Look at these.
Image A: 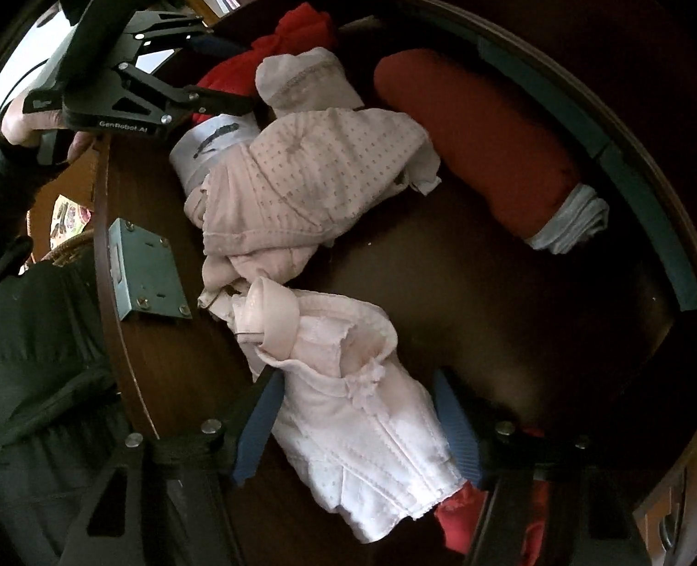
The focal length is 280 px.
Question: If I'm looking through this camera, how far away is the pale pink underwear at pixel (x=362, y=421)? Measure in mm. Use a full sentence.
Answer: Seen from the camera, the pale pink underwear at pixel (x=362, y=421) lies at a depth of 86mm.

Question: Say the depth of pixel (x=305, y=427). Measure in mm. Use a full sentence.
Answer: The image puts pixel (x=305, y=427) at a depth of 92mm.

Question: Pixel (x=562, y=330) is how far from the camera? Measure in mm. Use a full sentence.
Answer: The range from the camera to pixel (x=562, y=330) is 115mm.

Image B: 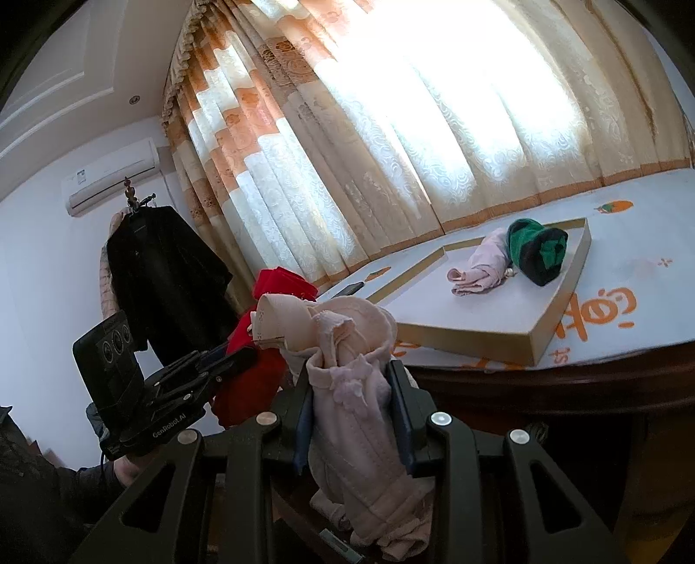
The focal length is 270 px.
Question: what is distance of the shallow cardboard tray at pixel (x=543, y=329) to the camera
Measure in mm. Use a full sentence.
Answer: Looking through the camera, the shallow cardboard tray at pixel (x=543, y=329) is about 155mm away.

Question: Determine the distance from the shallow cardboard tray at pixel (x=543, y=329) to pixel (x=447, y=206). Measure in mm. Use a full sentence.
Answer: The distance separating the shallow cardboard tray at pixel (x=543, y=329) and pixel (x=447, y=206) is roughly 645mm.

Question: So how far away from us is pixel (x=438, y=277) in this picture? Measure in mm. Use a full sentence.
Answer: The distance between the lens and pixel (x=438, y=277) is 426mm.

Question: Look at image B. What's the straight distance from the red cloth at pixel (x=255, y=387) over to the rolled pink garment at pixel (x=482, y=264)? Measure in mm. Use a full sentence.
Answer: The distance from the red cloth at pixel (x=255, y=387) to the rolled pink garment at pixel (x=482, y=264) is 287mm.

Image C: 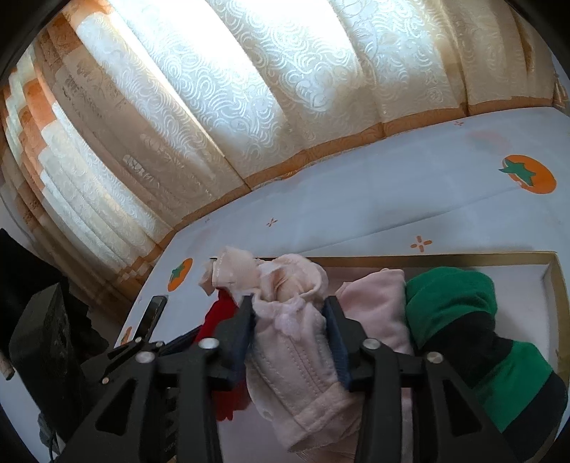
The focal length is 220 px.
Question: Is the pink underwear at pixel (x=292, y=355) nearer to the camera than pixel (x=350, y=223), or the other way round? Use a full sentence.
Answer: Of pixel (x=350, y=223) and the pink underwear at pixel (x=292, y=355), the lower depth value goes to the pink underwear at pixel (x=292, y=355).

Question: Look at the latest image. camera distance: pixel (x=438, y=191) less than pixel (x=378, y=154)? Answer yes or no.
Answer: yes

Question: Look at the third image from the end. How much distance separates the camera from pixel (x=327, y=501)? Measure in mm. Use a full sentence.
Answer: Seen from the camera, pixel (x=327, y=501) lies at a depth of 82mm.

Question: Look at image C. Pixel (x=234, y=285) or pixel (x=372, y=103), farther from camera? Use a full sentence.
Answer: From the camera's viewpoint, the farther of pixel (x=234, y=285) and pixel (x=372, y=103) is pixel (x=372, y=103).

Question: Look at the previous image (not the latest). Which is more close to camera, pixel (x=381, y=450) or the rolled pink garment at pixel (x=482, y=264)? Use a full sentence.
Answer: In the comparison between pixel (x=381, y=450) and the rolled pink garment at pixel (x=482, y=264), the closer to the camera is pixel (x=381, y=450).

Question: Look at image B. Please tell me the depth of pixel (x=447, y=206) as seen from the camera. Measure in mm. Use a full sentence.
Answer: Measured from the camera, pixel (x=447, y=206) is 714mm away.

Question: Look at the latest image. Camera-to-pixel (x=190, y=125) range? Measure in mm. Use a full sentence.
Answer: Pixel (x=190, y=125) has a depth from the camera of 377mm.

